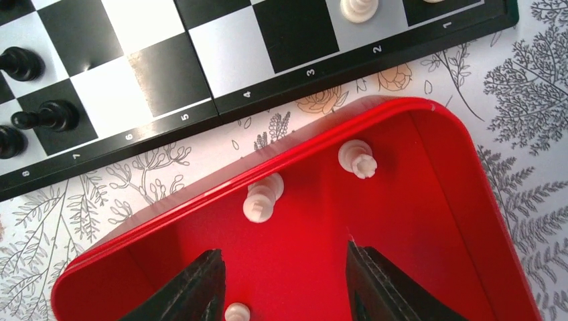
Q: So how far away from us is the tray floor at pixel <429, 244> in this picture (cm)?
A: 17 centimetres
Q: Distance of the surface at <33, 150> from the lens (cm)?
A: 15 centimetres
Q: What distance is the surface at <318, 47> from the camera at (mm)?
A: 132 millimetres
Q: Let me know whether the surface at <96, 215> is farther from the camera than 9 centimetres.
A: Yes
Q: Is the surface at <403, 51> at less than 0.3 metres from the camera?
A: Yes
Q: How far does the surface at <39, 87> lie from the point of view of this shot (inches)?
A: 6 inches
